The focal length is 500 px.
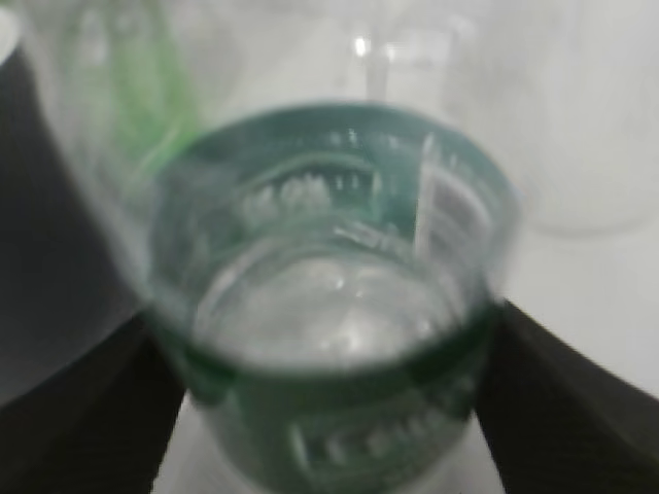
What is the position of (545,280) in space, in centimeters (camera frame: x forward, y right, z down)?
(15.2, 6.4, 1.6)

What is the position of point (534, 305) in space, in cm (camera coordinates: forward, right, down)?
(14.6, 5.9, 2.2)

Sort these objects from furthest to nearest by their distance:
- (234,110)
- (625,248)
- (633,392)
(234,110)
(625,248)
(633,392)

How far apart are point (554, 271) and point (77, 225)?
133 mm

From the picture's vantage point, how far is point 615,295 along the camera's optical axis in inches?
5.77

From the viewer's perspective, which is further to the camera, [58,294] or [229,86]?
[229,86]

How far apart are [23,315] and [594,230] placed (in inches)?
6.40

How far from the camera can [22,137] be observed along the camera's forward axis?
0.348ft

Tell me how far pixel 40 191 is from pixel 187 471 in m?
0.073

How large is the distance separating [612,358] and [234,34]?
254mm

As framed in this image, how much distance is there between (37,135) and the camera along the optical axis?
0.110 m

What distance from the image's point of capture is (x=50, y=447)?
6.5 cm

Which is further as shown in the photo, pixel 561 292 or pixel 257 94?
pixel 257 94

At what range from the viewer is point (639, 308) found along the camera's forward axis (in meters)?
0.144

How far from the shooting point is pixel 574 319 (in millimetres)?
143

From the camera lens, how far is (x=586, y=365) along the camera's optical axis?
0.268 feet

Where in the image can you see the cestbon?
(330, 298)

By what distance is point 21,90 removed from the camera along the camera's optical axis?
10.6 centimetres
